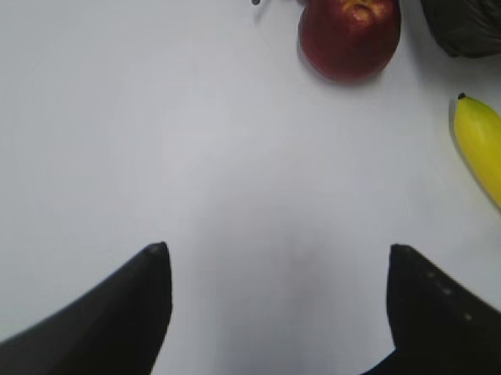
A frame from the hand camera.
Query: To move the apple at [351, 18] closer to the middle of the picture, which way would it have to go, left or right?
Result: left
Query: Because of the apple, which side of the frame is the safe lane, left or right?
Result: left
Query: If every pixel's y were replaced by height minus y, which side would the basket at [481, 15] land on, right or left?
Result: right
